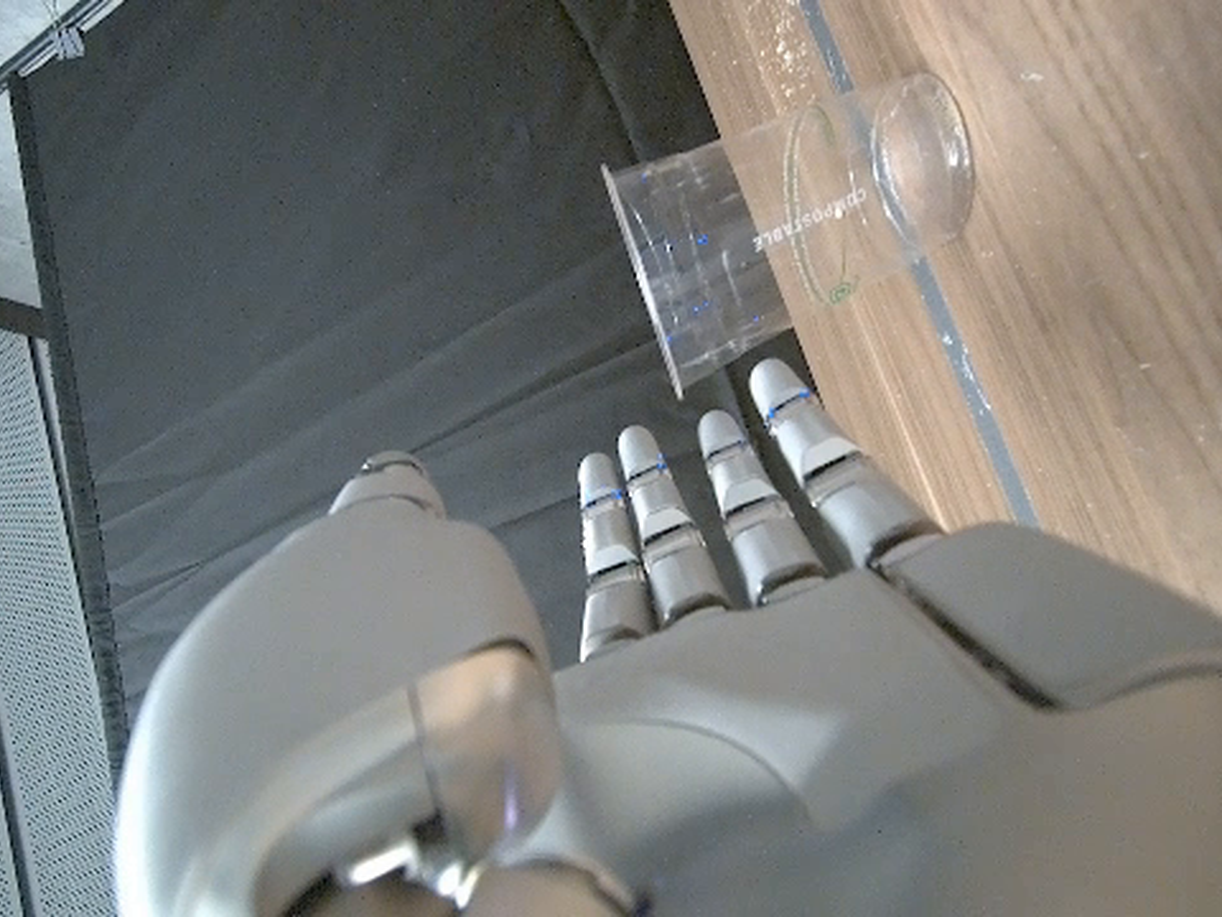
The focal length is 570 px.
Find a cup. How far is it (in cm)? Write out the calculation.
Pixel: (815, 202)
Edge pixels: (639, 282), (970, 180)
Span in pixels = √((970 - 639)² + (282 - 180)²) = 346 px
Actual span ≈ 12.6 cm
Depth = focal length · actual span / span in pixels = 570 · 12.6 / 346 = 20.8 cm
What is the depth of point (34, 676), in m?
1.119
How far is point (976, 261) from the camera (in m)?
0.218
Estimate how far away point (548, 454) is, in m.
0.574
